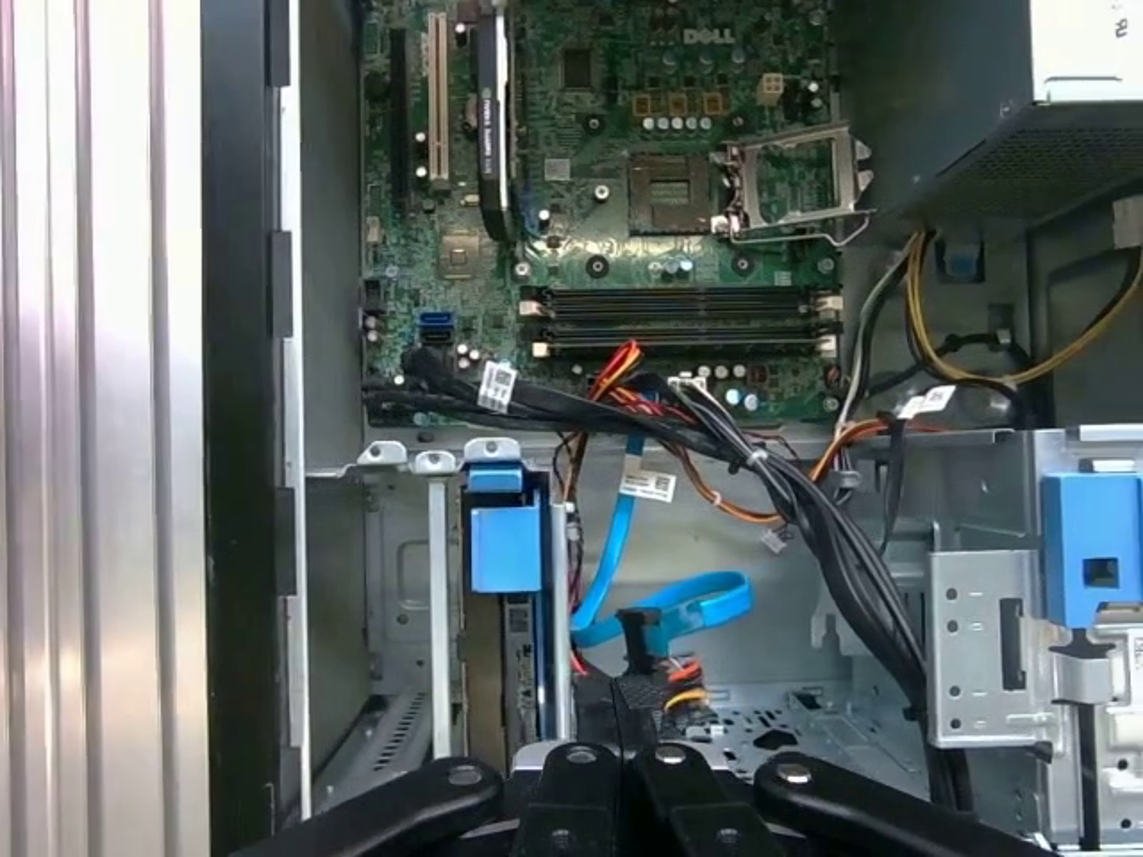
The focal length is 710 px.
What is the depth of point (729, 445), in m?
0.303
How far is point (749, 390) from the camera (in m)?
0.362
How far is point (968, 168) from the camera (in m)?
0.277
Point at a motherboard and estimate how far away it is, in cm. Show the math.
Position in the image: (593, 177)
Endpoints: (363, 212), (858, 212)
Apparent size = 858 - 363 = 495 px
Physical size ~ 24.6 cm
Distance from the camera = focal length * physical size / apparent size = 710 * 24.6 / 495 = 35.3 cm
